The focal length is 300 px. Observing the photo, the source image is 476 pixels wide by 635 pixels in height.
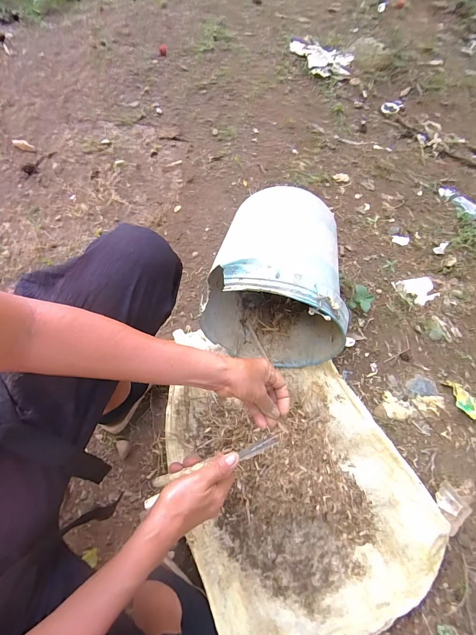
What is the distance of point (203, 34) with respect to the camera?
4.879 ft

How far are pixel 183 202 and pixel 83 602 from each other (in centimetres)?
94.5

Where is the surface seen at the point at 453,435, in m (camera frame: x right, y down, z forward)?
(0.476, 0.262, 0.667)

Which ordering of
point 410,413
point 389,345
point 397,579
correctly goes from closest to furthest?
point 397,579
point 410,413
point 389,345

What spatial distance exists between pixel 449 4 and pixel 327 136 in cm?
127.4

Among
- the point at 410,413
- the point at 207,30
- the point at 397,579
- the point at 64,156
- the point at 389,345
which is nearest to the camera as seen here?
the point at 397,579

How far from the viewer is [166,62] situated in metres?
1.347

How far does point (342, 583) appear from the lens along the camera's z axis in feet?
1.785

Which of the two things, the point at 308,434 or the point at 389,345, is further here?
the point at 389,345

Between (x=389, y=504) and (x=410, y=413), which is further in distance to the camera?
(x=410, y=413)

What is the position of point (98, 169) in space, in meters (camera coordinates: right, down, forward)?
(-0.483, -0.513, 1.046)

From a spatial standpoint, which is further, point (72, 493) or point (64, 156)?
point (64, 156)

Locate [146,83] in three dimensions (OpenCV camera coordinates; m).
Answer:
(-0.383, -0.985, 1.268)

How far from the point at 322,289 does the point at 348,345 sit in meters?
0.310

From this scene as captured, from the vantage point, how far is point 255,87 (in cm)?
130.7

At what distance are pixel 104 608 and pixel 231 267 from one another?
1.503ft

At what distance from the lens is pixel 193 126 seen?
116.5 cm

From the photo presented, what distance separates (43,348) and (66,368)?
0.032 m

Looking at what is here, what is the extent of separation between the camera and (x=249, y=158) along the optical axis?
1.109 metres

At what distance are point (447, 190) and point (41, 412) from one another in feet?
4.217

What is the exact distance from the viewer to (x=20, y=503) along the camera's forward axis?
0.325m

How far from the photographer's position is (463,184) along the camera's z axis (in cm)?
104.8

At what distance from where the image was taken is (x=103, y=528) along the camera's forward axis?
59.8cm
